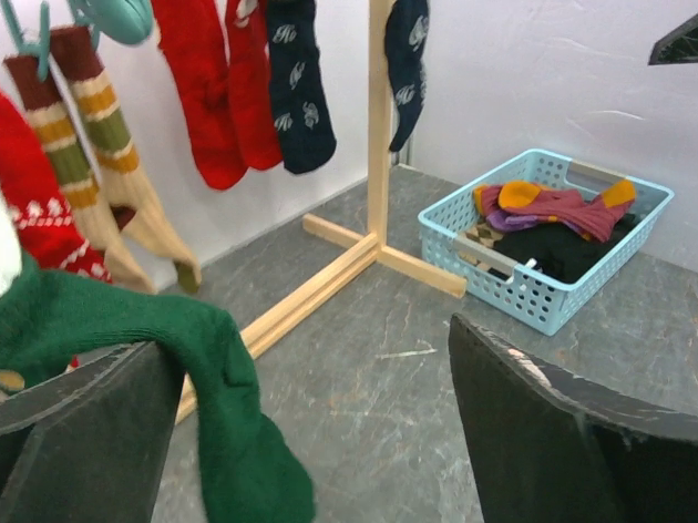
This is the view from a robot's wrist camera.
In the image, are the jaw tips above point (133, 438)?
Yep.
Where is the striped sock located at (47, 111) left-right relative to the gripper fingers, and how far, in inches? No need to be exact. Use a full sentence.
Taken left-right from the claw, the striped sock located at (47, 111) is located 8 inches left.
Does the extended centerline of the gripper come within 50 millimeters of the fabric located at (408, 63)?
Nope.
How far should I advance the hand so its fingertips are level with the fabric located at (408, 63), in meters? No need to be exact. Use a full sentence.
Ignoring sideways offset, the fabric located at (408, 63) is ahead of the fingertips along the tool axis by 0.30 meters.
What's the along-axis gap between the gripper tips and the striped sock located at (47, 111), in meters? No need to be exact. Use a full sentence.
The forward distance from the fingertips along the tool axis to the striped sock located at (47, 111) is 0.24 meters.
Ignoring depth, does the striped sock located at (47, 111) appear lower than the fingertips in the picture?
Nope.
